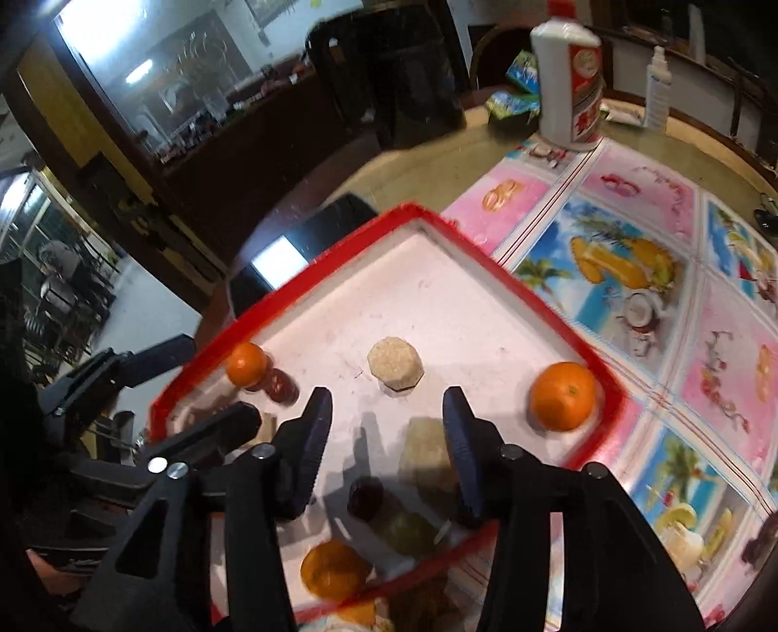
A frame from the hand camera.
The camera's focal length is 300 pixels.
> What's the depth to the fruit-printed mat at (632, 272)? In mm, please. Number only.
165
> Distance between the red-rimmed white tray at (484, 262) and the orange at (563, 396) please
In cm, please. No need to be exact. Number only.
9
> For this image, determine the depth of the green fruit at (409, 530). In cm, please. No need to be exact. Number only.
12
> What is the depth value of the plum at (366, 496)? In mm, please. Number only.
136
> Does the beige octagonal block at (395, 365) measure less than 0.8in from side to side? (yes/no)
No
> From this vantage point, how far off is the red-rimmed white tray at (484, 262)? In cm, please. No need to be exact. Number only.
18
